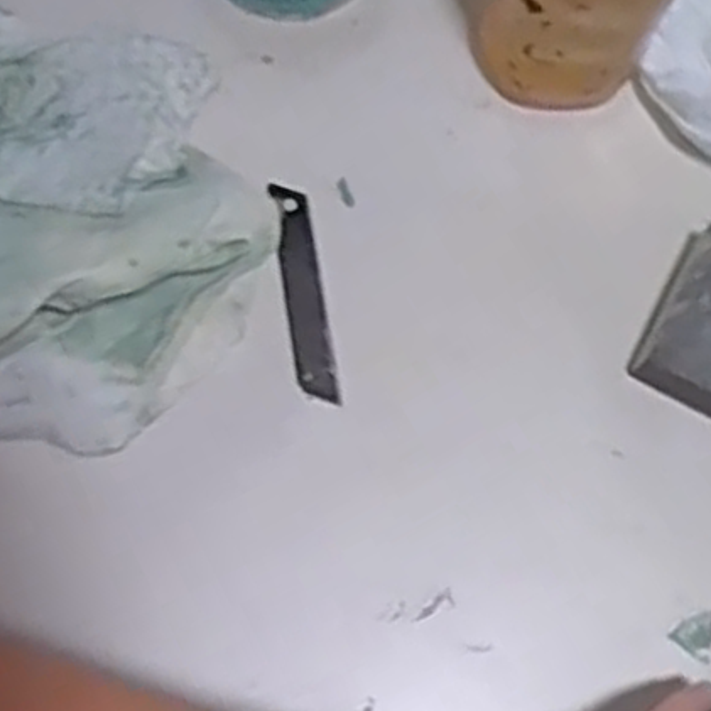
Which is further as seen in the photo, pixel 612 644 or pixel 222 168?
pixel 222 168

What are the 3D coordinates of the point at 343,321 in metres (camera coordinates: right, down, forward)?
(-0.005, -0.015, 0.509)

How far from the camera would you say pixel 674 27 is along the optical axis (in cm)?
52.2

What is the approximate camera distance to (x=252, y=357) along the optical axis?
1.628ft

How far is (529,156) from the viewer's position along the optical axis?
20.81 inches

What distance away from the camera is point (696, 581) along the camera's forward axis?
1.560 ft

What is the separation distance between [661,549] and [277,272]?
192 millimetres

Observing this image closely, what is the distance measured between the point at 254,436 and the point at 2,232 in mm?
134

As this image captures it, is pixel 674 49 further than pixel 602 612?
Yes

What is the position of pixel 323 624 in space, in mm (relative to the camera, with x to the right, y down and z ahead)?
(-13, 103, 465)

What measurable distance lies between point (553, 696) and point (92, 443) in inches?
7.96

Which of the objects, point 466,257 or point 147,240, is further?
point 466,257

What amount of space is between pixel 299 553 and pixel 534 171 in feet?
0.643

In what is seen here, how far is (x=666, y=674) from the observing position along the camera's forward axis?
1.516 ft

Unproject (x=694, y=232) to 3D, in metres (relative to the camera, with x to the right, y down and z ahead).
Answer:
(0.144, -0.053, 0.510)

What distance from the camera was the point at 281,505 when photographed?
1.575 feet

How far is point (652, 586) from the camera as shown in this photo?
1.555 ft

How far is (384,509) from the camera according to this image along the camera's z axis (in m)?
0.485

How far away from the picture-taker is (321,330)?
503mm

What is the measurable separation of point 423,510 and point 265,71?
0.708 ft

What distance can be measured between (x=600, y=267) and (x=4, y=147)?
26.0 cm
